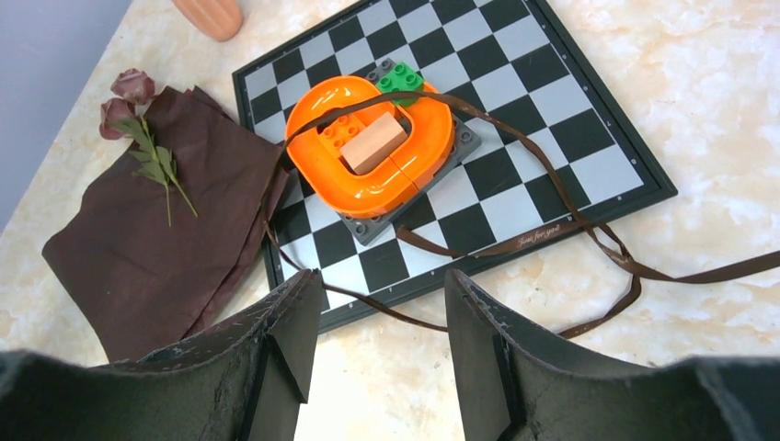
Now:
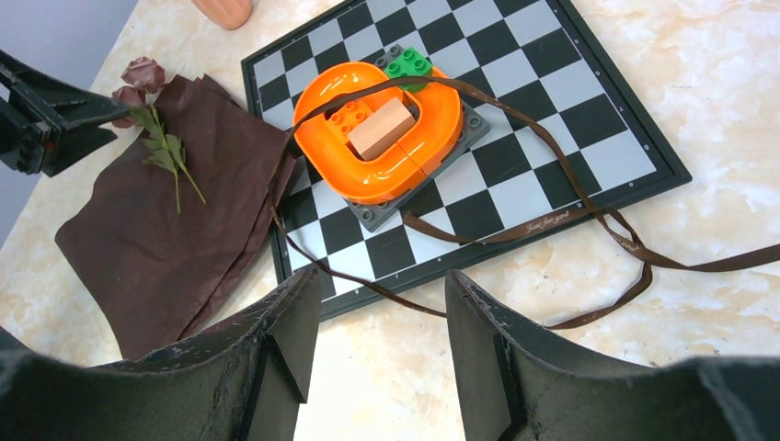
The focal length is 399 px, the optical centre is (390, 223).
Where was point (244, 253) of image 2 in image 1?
[237, 266]
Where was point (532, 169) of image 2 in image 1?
[522, 183]
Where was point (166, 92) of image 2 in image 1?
[157, 104]
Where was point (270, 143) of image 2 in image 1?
[263, 157]
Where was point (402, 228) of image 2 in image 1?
[395, 241]
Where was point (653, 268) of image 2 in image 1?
[642, 280]
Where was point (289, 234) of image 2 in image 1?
[282, 248]
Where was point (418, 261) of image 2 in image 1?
[412, 274]
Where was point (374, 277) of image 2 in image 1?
[368, 291]
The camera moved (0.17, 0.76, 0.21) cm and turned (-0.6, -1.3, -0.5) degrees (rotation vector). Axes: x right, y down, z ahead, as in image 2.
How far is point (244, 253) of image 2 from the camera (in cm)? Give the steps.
Same point in image 1: (237, 266)
Lens distortion: small
Corrected for the turn = (237, 266) rotated by (0.6, 1.3, 0.5) degrees = (247, 260)
Disparity in y = 260 - 253 = 7 px, too small to triangulate
Depth ~ 37.3 cm
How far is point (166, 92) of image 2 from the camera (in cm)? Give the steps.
Same point in image 1: (157, 104)
Lens distortion: small
Corrected for the turn = (157, 104) rotated by (0.6, 1.3, 0.5) degrees = (169, 99)
Disparity in y = 99 - 92 = 7 px, too small to triangulate
Depth ~ 50.1 cm
